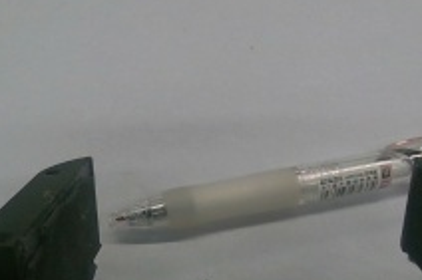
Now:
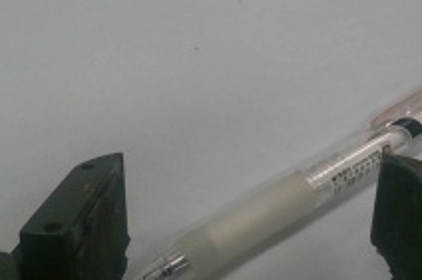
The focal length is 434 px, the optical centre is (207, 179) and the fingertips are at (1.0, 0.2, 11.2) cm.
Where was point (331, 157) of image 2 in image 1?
[330, 165]
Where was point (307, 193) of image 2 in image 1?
[293, 188]
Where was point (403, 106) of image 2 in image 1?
out of view
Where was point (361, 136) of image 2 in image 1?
[368, 155]
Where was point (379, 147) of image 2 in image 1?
[378, 169]
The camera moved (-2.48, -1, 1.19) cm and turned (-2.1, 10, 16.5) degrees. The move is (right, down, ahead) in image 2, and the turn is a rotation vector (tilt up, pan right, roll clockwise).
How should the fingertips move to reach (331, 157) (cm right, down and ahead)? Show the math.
In image 1: (330, 165)
Lens distortion: small
Without the rotation = (330, 165) rotated by (2.1, -10, -16.5) degrees = (242, 127)
Disparity in x = 242 - 331 = -89 px
Pixels from centre = 242 - 207 = 35 px
Depth = (focal length * move right - pixels from centre * move ahead) / disparity = (434 * (-2.48) - 35 * 1.19) / (-89) = (-1076.32 - 41.65) / (-89) = -1117.97 / (-89) = 12.6 cm
Right of the camera = (x - centre x) * depth / focal length = (331 - 207) * 12.6 / 434 = 3.6 cm
Down from the camera = (y - centre y) * depth / focal length = (157 - 179) * 12.6 / 434 = -0.6 cm
Offset = (right, down, depth) - fingertips = (3.6, -0.6, 12.6) - (1.0, 0.2, 11.2) = (2.6, -0.8, 1.4) cm
Is that point where the fingertips would close? no
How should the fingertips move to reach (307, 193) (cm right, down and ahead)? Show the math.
In image 1: (293, 188)
Lens distortion: small
Without the rotation = (293, 188) rotated by (2.1, -10, -16.5) degrees = (214, 159)
Disparity in x = 214 - 307 = -93 px
Pixels from centre = 214 - 207 = 7 px
Depth = (focal length * move right - pixels from centre * move ahead) / disparity = (434 * (-2.48) - 7 * 1.19) / (-93) = (-1076.32 - 8.33) / (-93) = -1084.65 / (-93) = 11.7 cm
Right of the camera = (x - centre x) * depth / focal length = (307 - 207) * 11.7 / 434 = 2.7 cm
Down from the camera = (y - centre y) * depth / focal length = (193 - 179) * 11.7 / 434 = 0.4 cm
Offset = (right, down, depth) - fingertips = (2.7, 0.4, 11.7) - (1.0, 0.2, 11.2) = (1.7, 0.2, 0.5) cm
Is that point where the fingertips would close? yes
